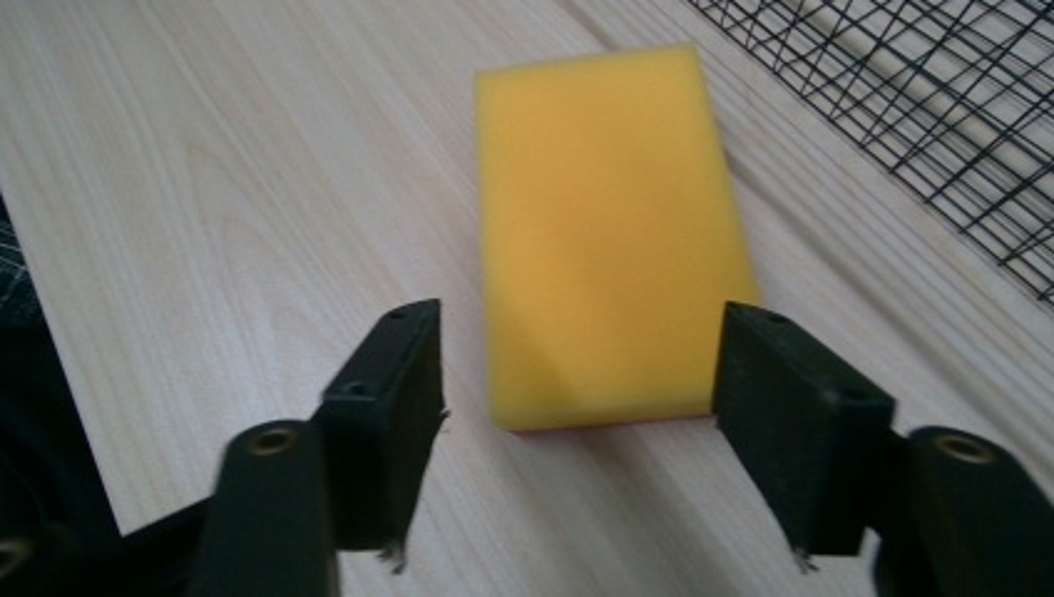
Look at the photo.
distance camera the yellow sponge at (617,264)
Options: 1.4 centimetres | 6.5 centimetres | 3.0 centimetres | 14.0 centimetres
14.0 centimetres
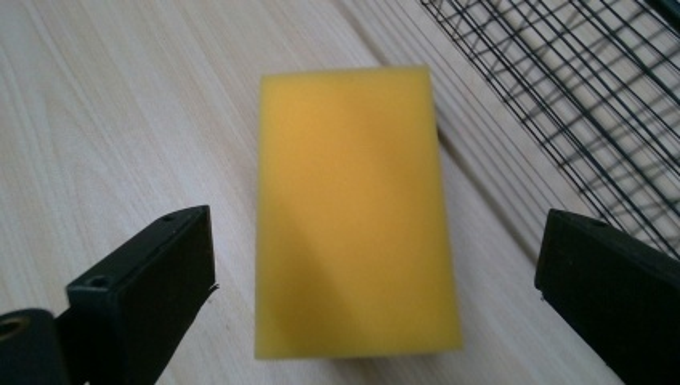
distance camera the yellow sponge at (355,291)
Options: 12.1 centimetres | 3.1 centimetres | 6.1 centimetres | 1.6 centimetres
12.1 centimetres
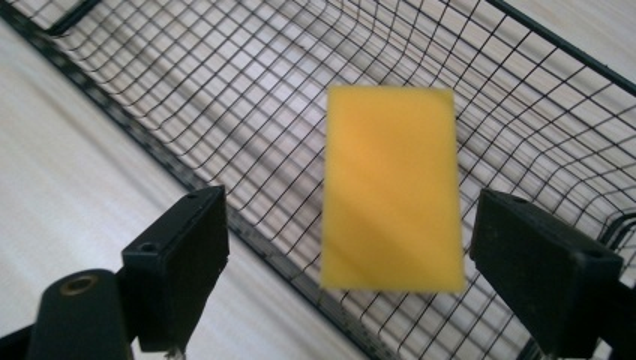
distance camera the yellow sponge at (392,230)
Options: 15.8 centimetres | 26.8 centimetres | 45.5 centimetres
15.8 centimetres
